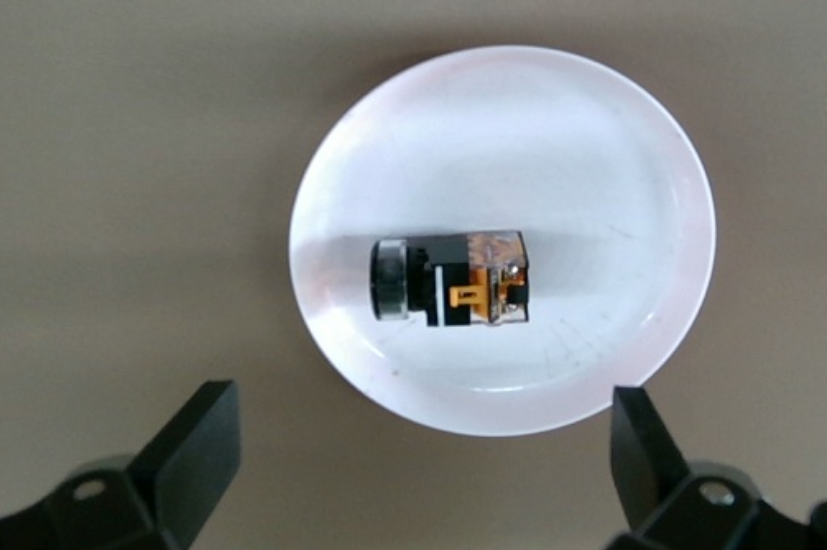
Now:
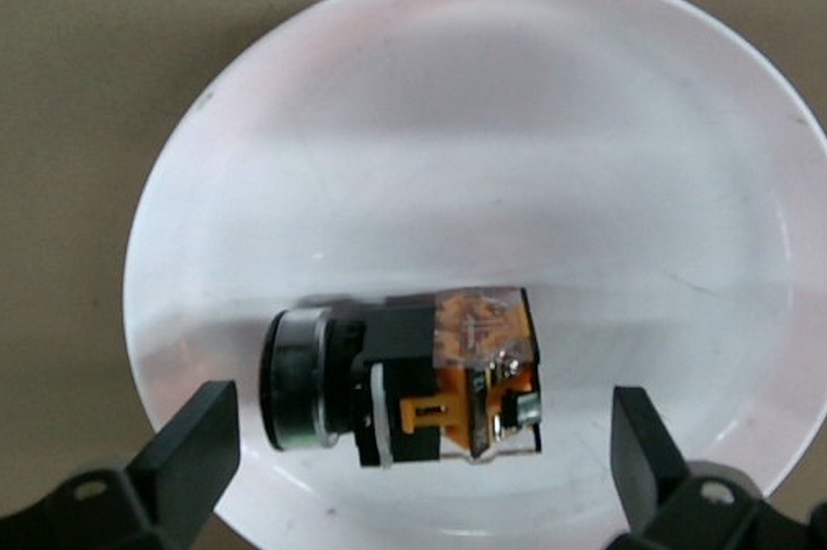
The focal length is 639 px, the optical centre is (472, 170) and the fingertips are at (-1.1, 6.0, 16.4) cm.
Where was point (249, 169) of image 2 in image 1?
[359, 157]
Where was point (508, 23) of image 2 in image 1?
[515, 76]
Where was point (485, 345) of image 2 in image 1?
[498, 259]
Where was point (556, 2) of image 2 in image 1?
[543, 64]
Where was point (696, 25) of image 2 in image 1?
[622, 85]
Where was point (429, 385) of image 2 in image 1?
[466, 280]
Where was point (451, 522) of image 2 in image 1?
[470, 382]
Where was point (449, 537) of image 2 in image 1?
[469, 391]
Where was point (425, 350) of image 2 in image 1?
[464, 260]
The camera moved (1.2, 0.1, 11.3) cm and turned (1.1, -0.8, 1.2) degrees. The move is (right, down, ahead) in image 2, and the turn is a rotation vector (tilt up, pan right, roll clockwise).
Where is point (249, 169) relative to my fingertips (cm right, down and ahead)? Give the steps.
Same point in image 1: (359, 157)
Lens distortion: small
Corrected for the turn = (359, 157) rotated by (-1.1, 0.8, -1.2) degrees = (368, 172)
Disparity in x = 368 − 249 = 119 px
Pixels from centre = 368 − 472 = -104 px
Depth = (focal length × move right − pixels from centre × move ahead) / disparity = (639 × 1.2 − (-104) × 11.3) / 119 = (766.8 − (-1175.2)) / 119 = 1942 / 119 = 16.3 cm
Right of the camera = (x − centre x) × depth / focal length = (249 − 472) × 16.3 / 639 = -5.7 cm
Down from the camera = (y − centre y) × depth / focal length = (169 − 170) × 16.3 / 639 = 0.0 cm
From the fingertips = (right, down, depth) − fingertips = (-5.7, 0.0, 16.3) − (-1.1, 6.0, 16.4) = (-4.6, -6.0, -0.1) cm
Would the fingertips close on that exact spot? no
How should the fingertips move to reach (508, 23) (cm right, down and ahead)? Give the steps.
Same point in image 1: (515, 76)
Lens distortion: small
Corrected for the turn = (515, 76) rotated by (-1.1, 0.8, -1.2) degrees = (522, 87)
Disparity in y = 87 − 23 = 64 px
Pixels from centre = 87 − 170 = -83 px
Depth = (focal length × move down − pixels from centre × move ahead) / disparity = (639 × 0.1 − (-83) × 11.3) / 64 = (63.9 − (-937.9)) / 64 = 1001.8 / 64 = 15.7 cm
Right of the camera = (x − centre x) × depth / focal length = (508 − 472) × 15.7 / 639 = 0.9 cm
Down from the camera = (y − centre y) × depth / focal length = (23 − 170) × 15.7 / 639 = -3.6 cm
From the fingertips = (right, down, depth) − fingertips = (0.9, -3.6, 15.7) − (-1.1, 6.0, 16.4) = (2.0, -9.6, -0.7) cm
Would the fingertips close on that exact spot? no
